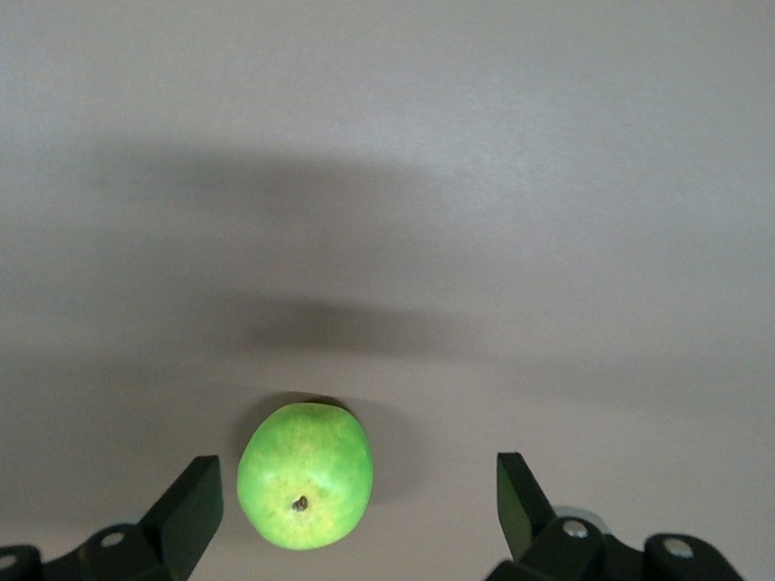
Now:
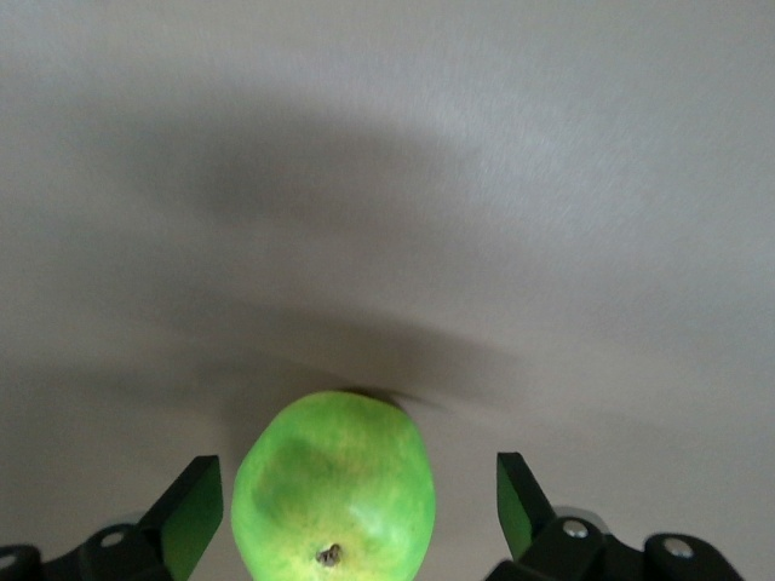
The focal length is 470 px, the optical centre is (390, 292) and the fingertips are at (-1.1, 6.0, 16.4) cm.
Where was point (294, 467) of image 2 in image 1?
[269, 452]
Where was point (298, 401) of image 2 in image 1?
[273, 413]
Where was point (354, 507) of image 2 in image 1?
[308, 470]
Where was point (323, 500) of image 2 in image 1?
[288, 469]
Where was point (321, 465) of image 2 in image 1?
[285, 448]
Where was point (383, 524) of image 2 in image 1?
[328, 478]
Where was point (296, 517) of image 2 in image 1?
[273, 482]
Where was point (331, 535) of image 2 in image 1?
[297, 490]
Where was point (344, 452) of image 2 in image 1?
[299, 438]
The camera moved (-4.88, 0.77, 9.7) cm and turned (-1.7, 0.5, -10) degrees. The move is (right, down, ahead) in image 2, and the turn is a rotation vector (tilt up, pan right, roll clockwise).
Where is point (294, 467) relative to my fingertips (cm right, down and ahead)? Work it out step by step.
Match in image 1: (269, 452)
Lens distortion: small
With the camera's turn undone = (269, 452) rotated by (1.7, -0.5, 10) degrees = (241, 413)
Shift in y = 413 - 467 = -54 px
Pixels from centre = 413 - 292 = 121 px
Depth = (focal length * move down - pixels from centre * move ahead) / shift = (470 * 0.77 - 121 * 9.7) / (-54) = (361.9 - 1173.7) / (-54) = -811.8 / (-54) = 15.0 cm
Right of the camera = (x - centre x) * depth / focal length = (294 - 390) * 15.0 / 470 = -3.1 cm
Down from the camera = (y - centre y) * depth / focal length = (467 - 292) * 15.0 / 470 = 5.6 cm
From the fingertips = (right, down, depth) - fingertips = (-3.1, 5.6, 15.0) - (-1.1, 6.0, 16.4) = (-2.0, -0.4, -1.4) cm
If I closed now, would that point be between the fingertips? yes
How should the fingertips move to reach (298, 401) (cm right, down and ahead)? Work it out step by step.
Match in image 1: (273, 413)
Lens distortion: small
With the camera's turn undone = (273, 413) rotated by (1.7, -0.5, 10) degrees = (251, 376)
Shift in x = 251 - 298 = -47 px
Pixels from centre = 251 - 390 = -139 px
Depth = (focal length * move right - pixels from centre * move ahead) / shift = (470 * (-4.88) - (-139) * 9.7) / (-47) = (-2293.6 - (-1348.3)) / (-47) = -945.3 / (-47) = 20.1 cm
Right of the camera = (x - centre x) * depth / focal length = (298 - 390) * 20.1 / 470 = -3.9 cm
Down from the camera = (y - centre y) * depth / focal length = (401 - 292) * 20.1 / 470 = 4.7 cm
From the fingertips = (right, down, depth) - fingertips = (-3.9, 4.7, 20.1) - (-1.1, 6.0, 16.4) = (-2.8, -1.3, 3.7) cm
If I closed now, would that point be between the fingertips? no
